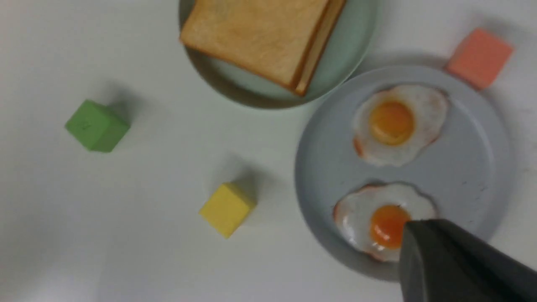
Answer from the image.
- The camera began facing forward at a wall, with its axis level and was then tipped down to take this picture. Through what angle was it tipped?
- 82 degrees
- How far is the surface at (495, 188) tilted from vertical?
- 53 degrees
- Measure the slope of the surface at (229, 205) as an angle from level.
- 1 degree
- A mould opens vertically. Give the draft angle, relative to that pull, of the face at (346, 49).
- 75 degrees
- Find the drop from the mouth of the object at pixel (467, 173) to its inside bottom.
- 1.5cm
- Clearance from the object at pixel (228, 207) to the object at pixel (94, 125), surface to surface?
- 11.3cm
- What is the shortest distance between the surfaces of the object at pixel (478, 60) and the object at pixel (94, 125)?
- 29.8cm
